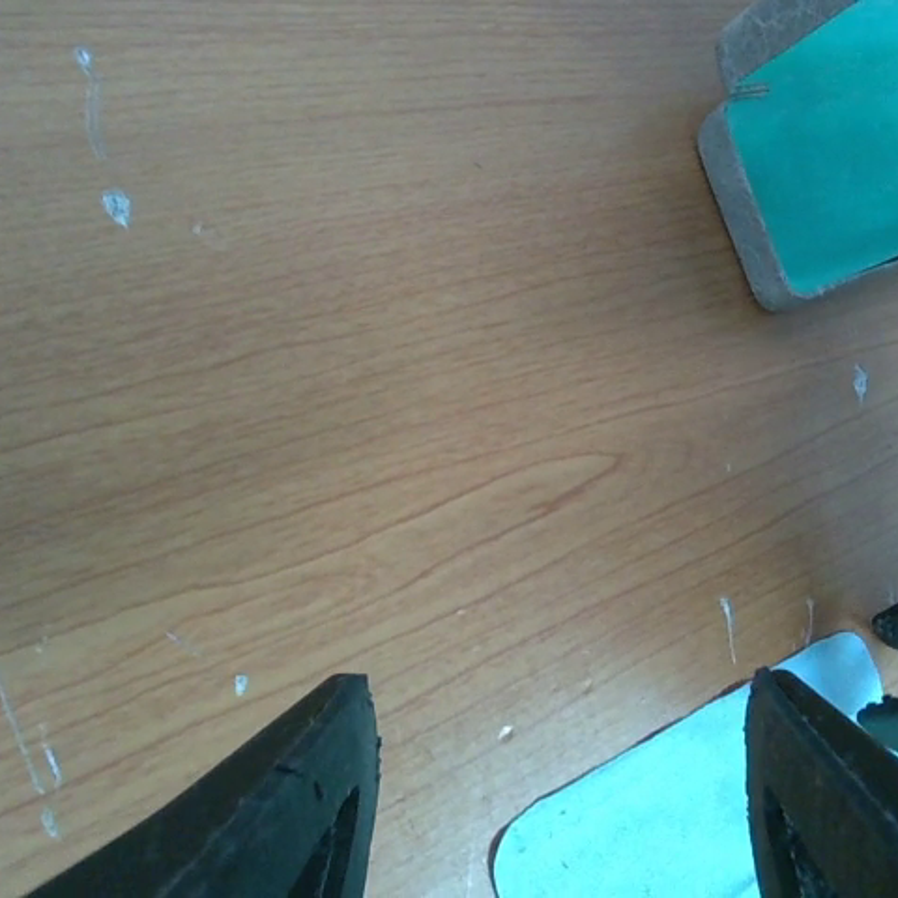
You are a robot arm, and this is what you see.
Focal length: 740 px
The gripper should point straight at the pale blue cloth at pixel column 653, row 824. How far must it move in each in-plane direction, in cm?

right by 2.5 / down by 9.8

Measured only along the gripper's pointing direction, how far away from the fingertips is the pale blue cloth, in cm? Digits only.

6.1

